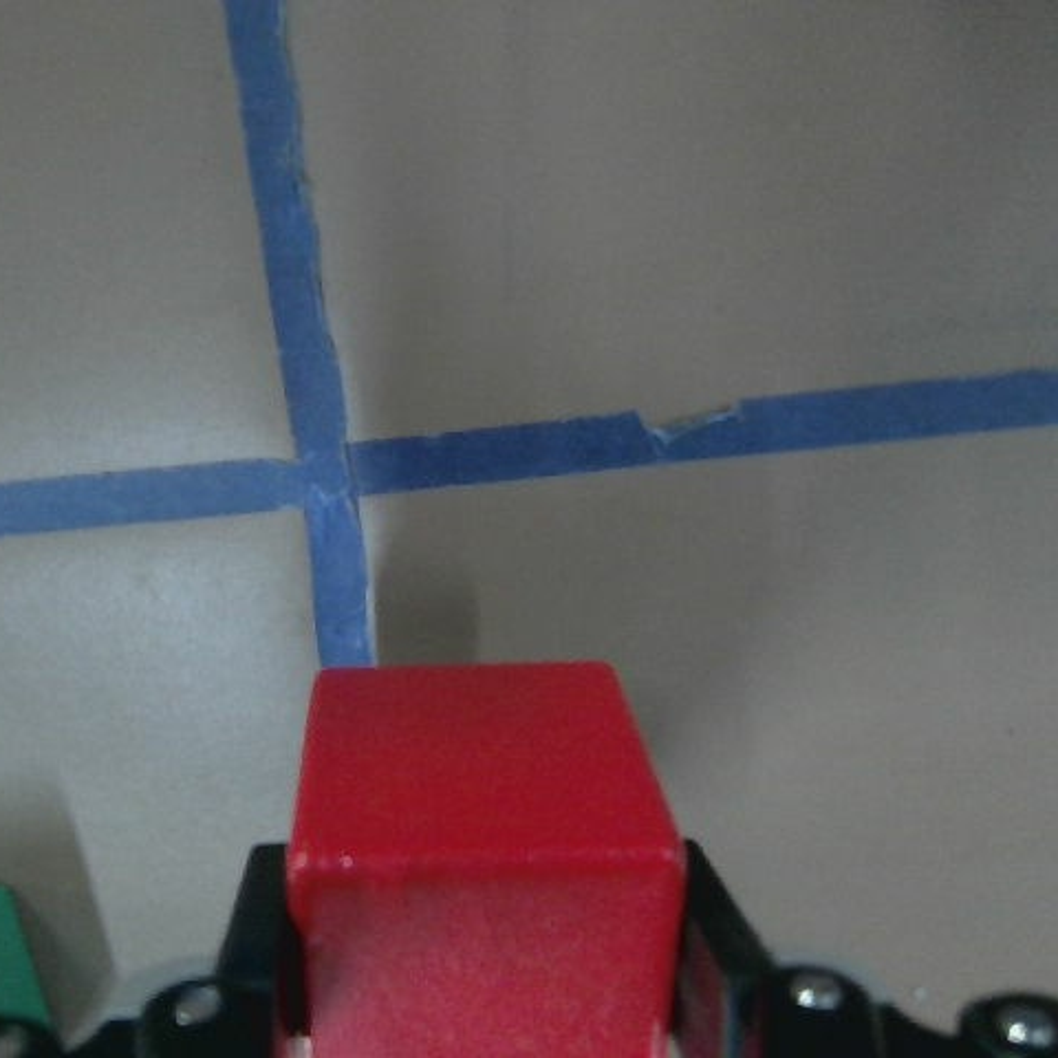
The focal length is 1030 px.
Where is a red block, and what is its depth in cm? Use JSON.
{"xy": [488, 860], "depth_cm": 12.2}
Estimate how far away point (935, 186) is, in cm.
15.6
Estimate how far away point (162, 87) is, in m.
0.157
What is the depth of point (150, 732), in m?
0.200
